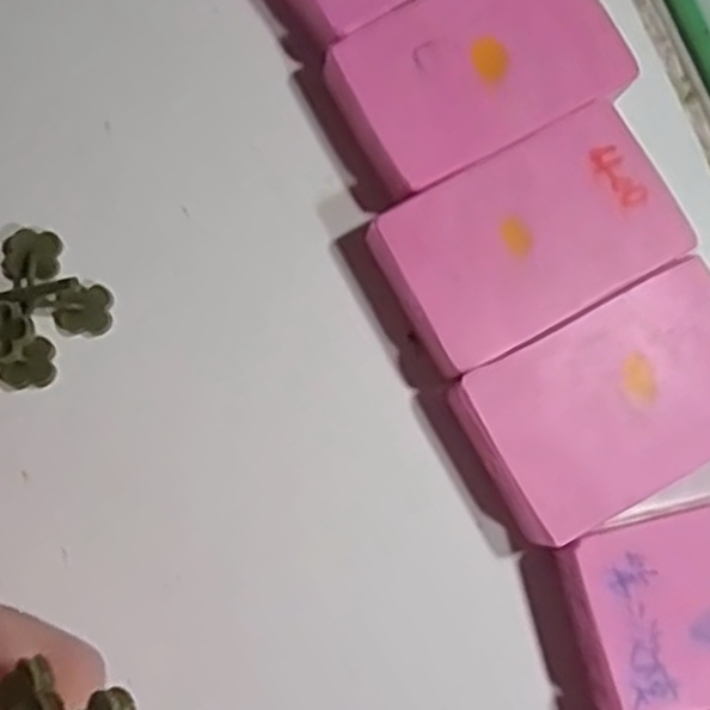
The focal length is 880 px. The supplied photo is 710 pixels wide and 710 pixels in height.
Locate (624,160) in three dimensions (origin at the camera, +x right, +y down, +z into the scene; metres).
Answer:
(0.066, -0.049, 0.226)

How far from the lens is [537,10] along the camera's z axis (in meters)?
0.232

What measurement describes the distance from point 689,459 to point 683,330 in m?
0.031

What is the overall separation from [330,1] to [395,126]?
1.45 inches

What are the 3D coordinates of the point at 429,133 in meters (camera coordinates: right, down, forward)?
(0.018, -0.056, 0.222)

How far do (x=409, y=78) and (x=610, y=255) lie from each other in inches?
2.63

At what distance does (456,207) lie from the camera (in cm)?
22.1

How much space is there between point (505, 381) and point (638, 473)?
38 millimetres

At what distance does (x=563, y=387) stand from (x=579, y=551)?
38mm

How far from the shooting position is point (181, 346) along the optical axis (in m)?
0.268

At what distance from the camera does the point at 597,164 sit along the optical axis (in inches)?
8.90

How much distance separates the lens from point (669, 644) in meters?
0.210

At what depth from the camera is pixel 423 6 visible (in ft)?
0.745

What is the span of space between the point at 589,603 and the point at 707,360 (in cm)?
6.6

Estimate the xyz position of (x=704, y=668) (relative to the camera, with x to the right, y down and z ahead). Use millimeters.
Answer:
(78, 71, 210)

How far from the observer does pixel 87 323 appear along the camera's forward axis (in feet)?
0.714

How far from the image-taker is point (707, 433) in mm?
221

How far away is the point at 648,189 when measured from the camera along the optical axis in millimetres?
226
